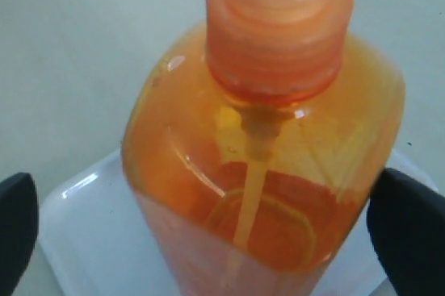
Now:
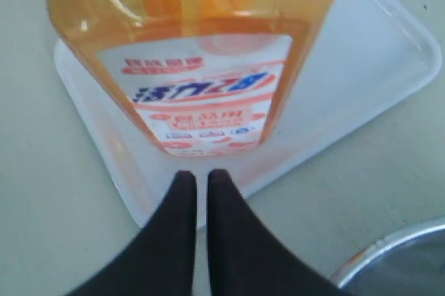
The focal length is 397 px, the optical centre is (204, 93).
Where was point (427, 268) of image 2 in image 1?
out of view
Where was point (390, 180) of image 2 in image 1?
out of view
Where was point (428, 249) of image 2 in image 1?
out of view
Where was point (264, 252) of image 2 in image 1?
on the gripper
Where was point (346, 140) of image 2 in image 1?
out of view
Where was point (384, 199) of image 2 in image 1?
out of view
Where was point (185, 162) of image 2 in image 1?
out of view
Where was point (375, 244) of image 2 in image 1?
out of view
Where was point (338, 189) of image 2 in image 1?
out of view
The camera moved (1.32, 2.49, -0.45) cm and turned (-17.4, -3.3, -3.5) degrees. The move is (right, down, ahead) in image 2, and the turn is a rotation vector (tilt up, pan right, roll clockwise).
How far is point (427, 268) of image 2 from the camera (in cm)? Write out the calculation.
Match in image 1: out of view, so can't triangulate
Depth by eye: about 22.8 cm
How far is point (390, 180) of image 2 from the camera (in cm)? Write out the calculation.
Match in image 1: out of view, so can't triangulate
Depth by eye: about 27.3 cm
